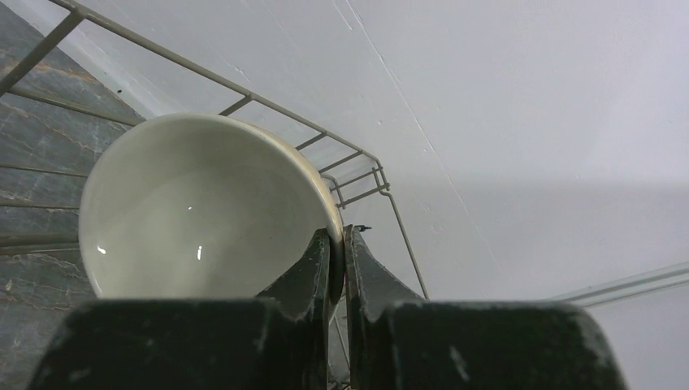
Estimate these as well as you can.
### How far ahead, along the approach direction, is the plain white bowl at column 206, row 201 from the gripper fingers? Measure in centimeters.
2.7 cm

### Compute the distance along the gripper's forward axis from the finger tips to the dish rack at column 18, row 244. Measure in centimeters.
4.0 cm

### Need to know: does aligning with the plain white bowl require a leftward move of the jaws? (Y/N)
Y

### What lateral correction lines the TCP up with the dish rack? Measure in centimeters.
21.4 cm left

